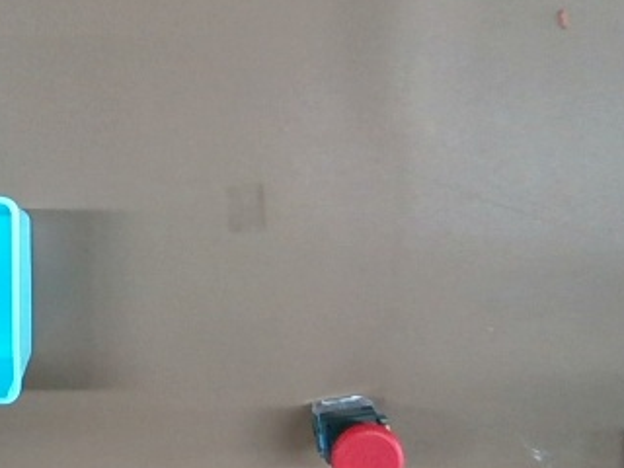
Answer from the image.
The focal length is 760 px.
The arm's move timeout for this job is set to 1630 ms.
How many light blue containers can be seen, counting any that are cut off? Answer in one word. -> One
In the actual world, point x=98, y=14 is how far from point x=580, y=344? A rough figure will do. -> The distance is about 366 mm.
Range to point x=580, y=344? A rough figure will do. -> Roughly 510 mm from the viewpoint.
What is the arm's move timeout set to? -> The move timeout is set to 1630 ms.
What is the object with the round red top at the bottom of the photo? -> It looks like a red push button with a dark body.
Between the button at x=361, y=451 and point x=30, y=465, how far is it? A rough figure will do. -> Roughly 204 mm.
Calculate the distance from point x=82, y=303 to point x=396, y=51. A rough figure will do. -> 247 mm or so.
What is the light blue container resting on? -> It is resting on a plain brownish-grey surface.
